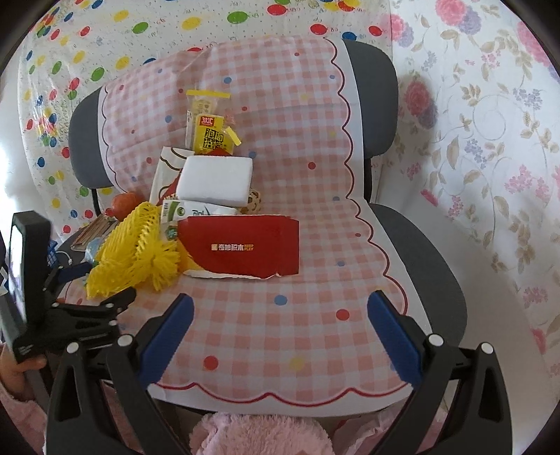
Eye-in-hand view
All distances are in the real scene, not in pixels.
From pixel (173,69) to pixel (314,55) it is 27.9 centimetres.
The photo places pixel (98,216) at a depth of 38.4 centimetres.
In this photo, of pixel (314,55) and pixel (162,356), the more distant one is pixel (314,55).
